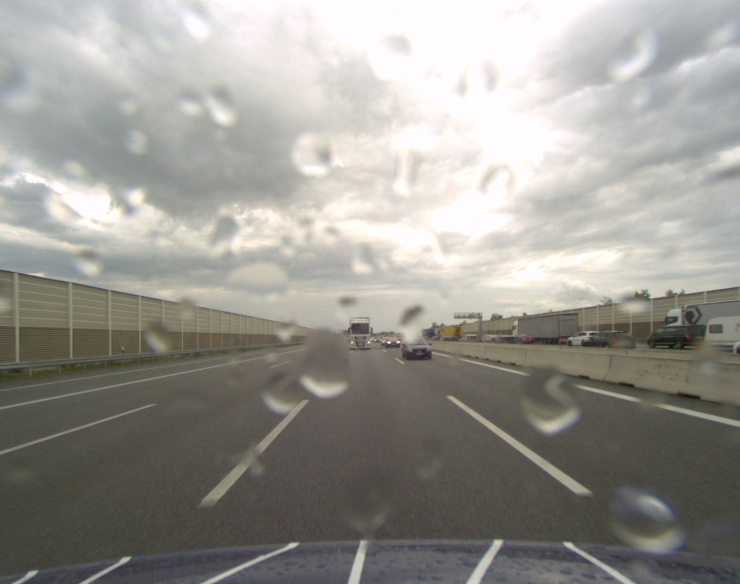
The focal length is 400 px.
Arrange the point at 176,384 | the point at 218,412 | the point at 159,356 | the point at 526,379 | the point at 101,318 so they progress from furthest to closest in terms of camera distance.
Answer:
the point at 159,356 > the point at 101,318 > the point at 176,384 > the point at 526,379 > the point at 218,412

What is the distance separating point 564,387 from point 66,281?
95.5 ft

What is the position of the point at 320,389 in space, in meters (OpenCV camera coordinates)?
(-1.59, 3.11, 12.25)

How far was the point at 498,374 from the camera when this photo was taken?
49.1ft

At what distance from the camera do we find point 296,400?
33.7 ft

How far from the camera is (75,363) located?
2319cm

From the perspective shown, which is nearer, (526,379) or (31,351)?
(526,379)

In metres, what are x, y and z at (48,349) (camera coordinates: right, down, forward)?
(-19.46, 3.52, 23.47)

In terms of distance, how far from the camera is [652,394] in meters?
9.26

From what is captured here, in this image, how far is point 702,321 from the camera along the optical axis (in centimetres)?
3799

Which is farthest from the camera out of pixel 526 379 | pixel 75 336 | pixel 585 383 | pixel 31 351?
pixel 75 336

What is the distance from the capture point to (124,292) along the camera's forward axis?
3171 centimetres

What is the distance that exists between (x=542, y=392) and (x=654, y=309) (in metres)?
52.8

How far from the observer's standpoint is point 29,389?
14.6m

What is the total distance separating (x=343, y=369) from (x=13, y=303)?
18686 millimetres

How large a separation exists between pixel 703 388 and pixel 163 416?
1146 centimetres

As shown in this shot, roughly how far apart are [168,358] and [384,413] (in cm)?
3272

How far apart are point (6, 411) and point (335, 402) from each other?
848 cm

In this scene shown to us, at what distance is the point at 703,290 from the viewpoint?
4481 cm

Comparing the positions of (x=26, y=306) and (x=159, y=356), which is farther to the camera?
(x=159, y=356)

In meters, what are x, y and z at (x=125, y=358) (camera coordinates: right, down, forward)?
(-17.72, 4.89, 28.16)

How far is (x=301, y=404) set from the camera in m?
9.58

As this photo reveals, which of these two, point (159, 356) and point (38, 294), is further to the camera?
point (159, 356)
